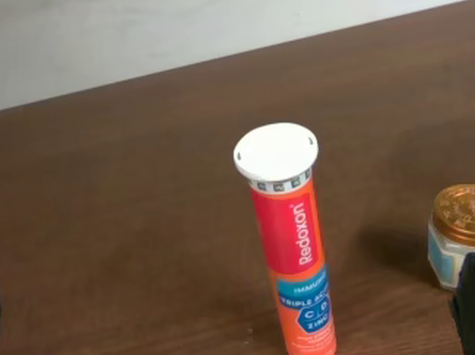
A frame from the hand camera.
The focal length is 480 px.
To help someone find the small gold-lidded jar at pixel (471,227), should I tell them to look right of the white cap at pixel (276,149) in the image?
Yes

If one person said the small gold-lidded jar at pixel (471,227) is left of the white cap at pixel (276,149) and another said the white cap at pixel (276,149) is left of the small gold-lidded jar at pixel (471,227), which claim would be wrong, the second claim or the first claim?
The first claim

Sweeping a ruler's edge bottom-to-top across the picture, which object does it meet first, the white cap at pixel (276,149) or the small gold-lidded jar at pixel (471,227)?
The small gold-lidded jar

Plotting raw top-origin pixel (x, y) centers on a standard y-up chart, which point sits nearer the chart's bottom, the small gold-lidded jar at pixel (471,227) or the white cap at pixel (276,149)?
The white cap

